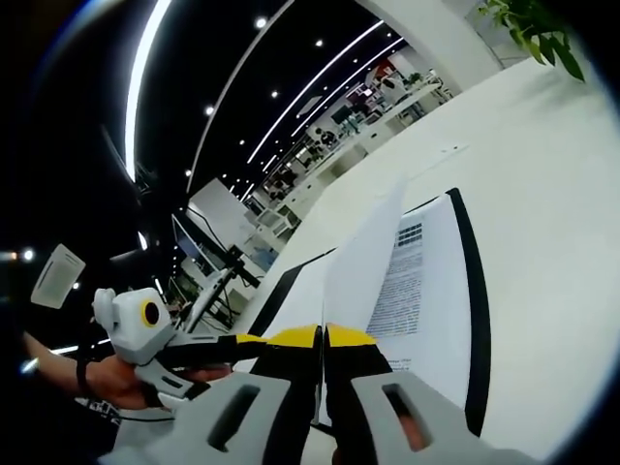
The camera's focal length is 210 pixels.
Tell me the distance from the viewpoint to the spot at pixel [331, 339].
9.0 centimetres
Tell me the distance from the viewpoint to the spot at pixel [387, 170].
56.6 centimetres
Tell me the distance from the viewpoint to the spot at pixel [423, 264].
19.9 centimetres
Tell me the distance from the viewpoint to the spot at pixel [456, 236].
18.7 centimetres
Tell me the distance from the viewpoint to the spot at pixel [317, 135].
552.7 centimetres
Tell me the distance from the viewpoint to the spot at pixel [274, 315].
41.1 centimetres
